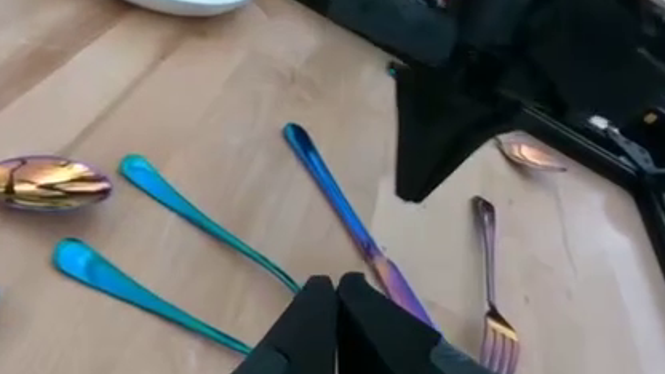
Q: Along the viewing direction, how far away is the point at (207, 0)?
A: ~0.413 m.
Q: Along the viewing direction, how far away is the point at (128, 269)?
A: ~0.253 m.
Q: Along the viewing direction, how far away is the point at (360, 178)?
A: ~0.397 m.
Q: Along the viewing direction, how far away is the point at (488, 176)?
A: ~0.490 m.
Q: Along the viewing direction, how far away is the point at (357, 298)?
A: ~0.093 m.
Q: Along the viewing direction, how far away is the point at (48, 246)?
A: ~0.239 m.
